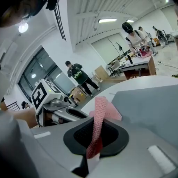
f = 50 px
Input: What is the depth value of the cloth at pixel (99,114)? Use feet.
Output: It's roughly 0.3 ft from the lens.
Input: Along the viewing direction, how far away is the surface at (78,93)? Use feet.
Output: About 8.1 ft from the camera.
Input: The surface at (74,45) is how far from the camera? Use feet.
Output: Close to 7.5 ft.
